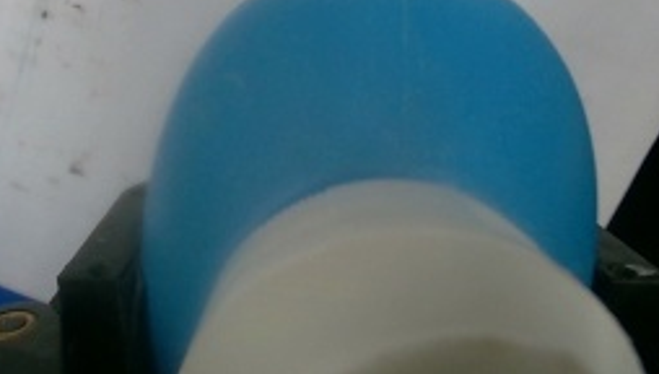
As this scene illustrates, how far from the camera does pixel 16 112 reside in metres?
0.265

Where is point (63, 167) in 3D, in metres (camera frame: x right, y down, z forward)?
(-0.135, -0.010, 0.273)

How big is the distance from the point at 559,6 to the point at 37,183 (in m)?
0.266

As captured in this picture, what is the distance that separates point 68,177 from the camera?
0.275 metres

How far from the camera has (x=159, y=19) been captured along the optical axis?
257 millimetres

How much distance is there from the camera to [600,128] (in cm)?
28.1

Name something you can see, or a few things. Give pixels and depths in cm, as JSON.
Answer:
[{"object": "white cap", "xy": [403, 359], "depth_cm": 5.1}]

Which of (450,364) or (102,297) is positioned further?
(102,297)

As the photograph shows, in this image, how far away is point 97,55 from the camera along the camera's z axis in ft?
0.852

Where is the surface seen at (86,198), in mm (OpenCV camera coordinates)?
(-124, 6, 278)

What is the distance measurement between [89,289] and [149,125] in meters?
0.210

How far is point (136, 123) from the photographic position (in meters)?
0.269

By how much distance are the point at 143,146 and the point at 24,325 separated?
213 mm

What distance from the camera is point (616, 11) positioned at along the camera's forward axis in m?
0.267

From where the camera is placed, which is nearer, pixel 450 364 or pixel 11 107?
pixel 450 364

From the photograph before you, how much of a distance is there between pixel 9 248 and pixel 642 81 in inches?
12.81

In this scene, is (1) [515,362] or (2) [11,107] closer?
(1) [515,362]

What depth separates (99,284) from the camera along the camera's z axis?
2.88 inches
